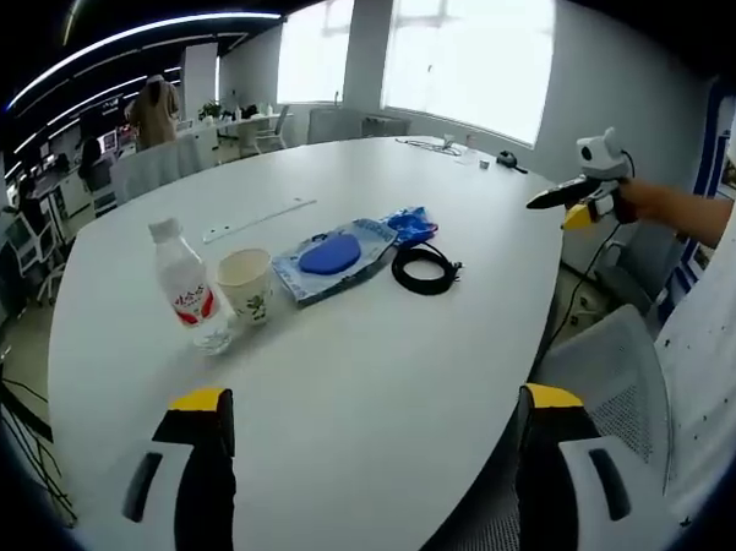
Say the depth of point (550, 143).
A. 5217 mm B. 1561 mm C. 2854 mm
B
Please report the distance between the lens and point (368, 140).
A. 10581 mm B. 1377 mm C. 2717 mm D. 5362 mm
B
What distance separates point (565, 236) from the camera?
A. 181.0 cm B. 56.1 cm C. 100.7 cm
A
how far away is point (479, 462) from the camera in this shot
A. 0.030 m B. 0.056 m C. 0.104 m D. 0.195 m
D
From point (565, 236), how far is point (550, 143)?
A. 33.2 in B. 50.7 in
A
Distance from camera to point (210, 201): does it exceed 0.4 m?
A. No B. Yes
B
